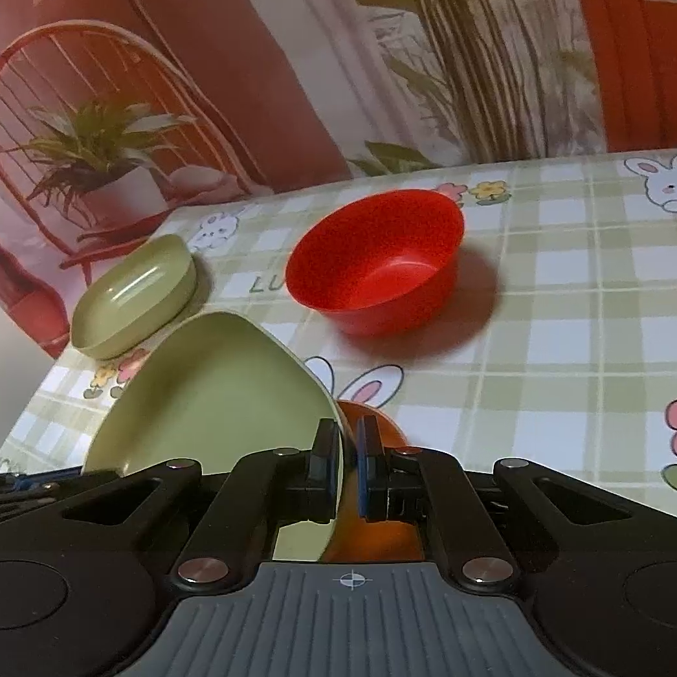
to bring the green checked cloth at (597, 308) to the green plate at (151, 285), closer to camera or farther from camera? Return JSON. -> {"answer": "farther"}
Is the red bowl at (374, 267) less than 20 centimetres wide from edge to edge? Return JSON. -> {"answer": true}
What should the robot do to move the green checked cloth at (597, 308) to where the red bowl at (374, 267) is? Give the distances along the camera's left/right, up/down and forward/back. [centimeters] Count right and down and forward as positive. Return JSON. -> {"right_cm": -12.5, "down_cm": -3.1, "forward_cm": 9.2}
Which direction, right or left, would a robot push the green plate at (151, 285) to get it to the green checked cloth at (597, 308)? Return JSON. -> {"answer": "right"}
